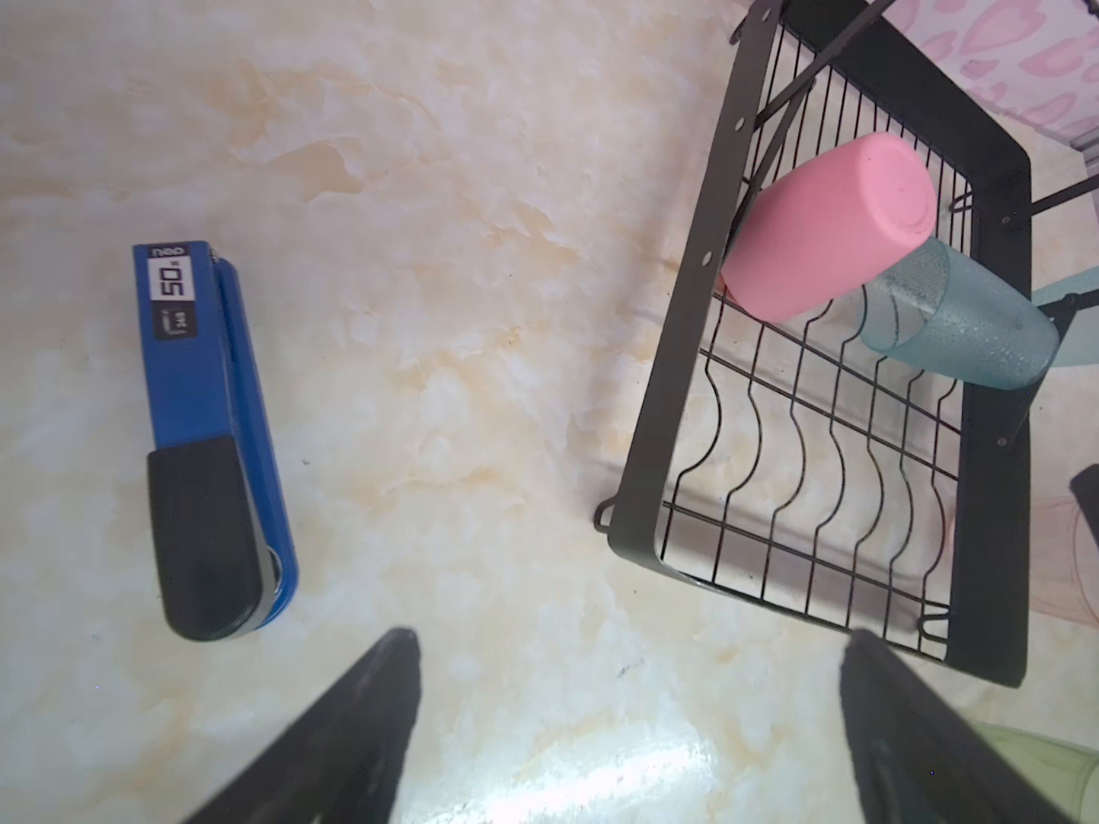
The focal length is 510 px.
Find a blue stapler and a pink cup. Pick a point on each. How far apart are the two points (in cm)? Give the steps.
Blue stapler: pixel (220, 524), depth ≈ 17.7 cm
Pink cup: pixel (839, 219), depth ≈ 25.4 cm
Difference in the image plane ≈ 27.5 cm
Depth difference = 25.4 - 17.7 = 7.7 cm
Straight-line distance = √(difference in the image plane² + depth difference²) = √(27.5² + 7.7²) = 28.6 cm
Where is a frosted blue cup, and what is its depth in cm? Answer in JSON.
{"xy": [946, 317], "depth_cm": 32.2}
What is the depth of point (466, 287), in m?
0.286
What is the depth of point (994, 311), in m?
0.330
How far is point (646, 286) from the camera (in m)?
0.336
